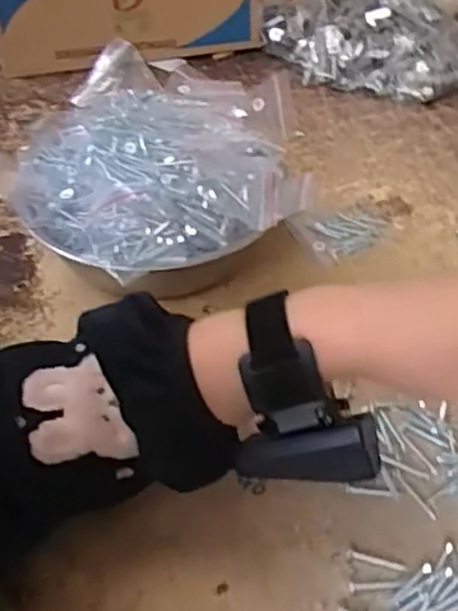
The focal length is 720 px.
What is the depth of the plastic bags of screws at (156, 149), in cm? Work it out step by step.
Edges: (7, 187), (306, 187)
Actual span ≈ 22.3 cm
Apparent span = 306 - 7 = 299 px
Depth = focal length × actual span / apparent span = 720 × 22.3 / 299 = 53.7 cm
